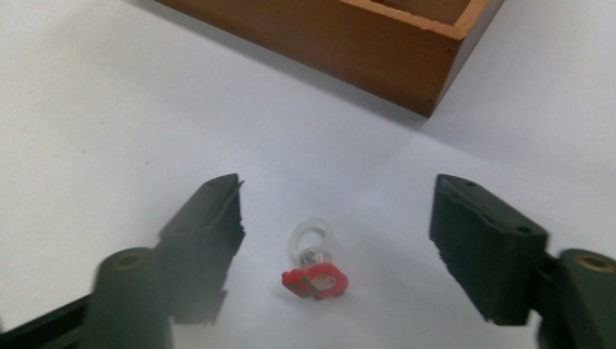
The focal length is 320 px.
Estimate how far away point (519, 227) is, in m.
0.068
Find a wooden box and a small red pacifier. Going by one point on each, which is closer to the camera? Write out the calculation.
Wooden box: pixel (392, 45), depth ~ 14.7 cm
Small red pacifier: pixel (317, 279), depth ~ 12.0 cm
Compare the depths: 12.0 < 14.7
Answer: small red pacifier
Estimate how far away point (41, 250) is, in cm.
15.5
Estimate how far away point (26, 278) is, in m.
0.149
